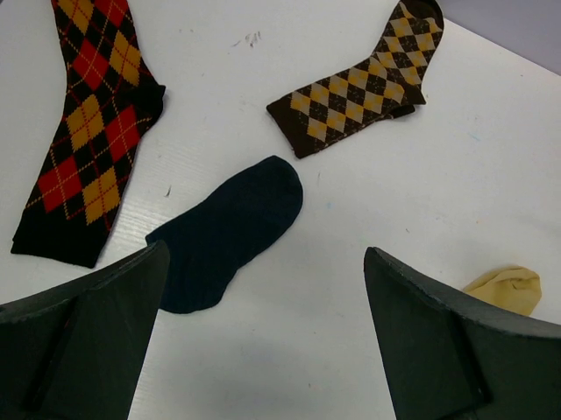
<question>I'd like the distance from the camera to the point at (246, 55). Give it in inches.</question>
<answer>Approximately 15.9 in.</answer>
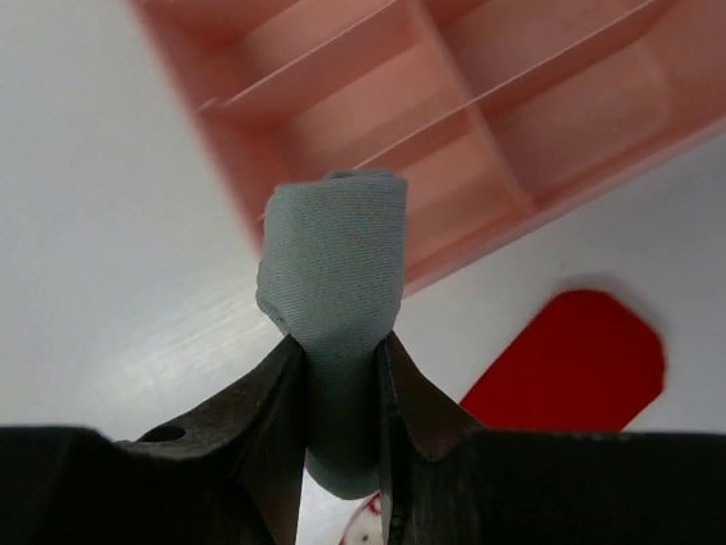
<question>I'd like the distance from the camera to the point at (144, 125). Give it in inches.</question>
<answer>Approximately 13.0 in.</answer>
